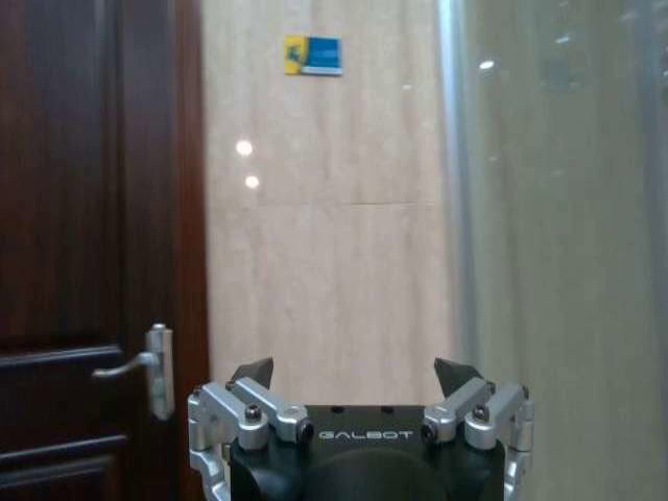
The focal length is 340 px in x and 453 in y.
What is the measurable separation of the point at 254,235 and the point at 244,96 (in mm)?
216

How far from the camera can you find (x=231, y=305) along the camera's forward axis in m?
0.68

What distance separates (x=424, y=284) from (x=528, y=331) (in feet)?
0.91

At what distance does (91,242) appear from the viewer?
0.72 metres

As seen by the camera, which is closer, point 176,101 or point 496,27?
point 176,101

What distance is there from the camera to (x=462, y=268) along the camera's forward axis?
2.442 ft

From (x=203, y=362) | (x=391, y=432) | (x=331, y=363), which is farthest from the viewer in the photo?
(x=331, y=363)

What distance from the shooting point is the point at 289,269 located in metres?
0.70

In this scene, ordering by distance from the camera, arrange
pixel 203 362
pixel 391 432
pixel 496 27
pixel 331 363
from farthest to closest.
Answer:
pixel 496 27 → pixel 331 363 → pixel 203 362 → pixel 391 432

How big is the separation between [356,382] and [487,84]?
22.77 inches

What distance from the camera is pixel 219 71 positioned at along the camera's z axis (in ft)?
2.29

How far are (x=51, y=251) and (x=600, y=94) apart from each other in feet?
4.37

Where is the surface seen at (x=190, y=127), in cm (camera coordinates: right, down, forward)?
(-28.7, -18.4, 66.1)

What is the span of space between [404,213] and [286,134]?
0.28m

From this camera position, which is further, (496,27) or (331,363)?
(496,27)

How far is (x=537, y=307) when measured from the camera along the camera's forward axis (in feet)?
2.67

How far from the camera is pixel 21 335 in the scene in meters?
0.69

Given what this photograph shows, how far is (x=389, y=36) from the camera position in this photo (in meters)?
0.77

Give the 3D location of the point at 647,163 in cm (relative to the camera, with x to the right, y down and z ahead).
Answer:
(81.9, -18.1, 90.8)

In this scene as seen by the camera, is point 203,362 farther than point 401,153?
No

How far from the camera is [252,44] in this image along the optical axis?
28.05 inches

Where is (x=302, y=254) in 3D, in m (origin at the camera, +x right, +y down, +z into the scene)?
(-0.075, -0.001, 0.708)

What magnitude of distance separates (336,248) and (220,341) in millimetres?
271
